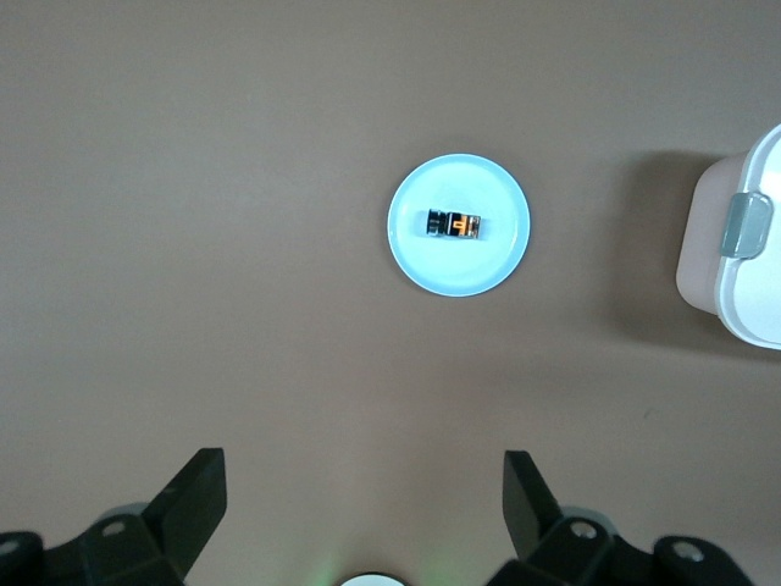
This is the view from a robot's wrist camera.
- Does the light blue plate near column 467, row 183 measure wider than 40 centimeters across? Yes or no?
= No.
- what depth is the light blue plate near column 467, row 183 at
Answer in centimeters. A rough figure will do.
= 62
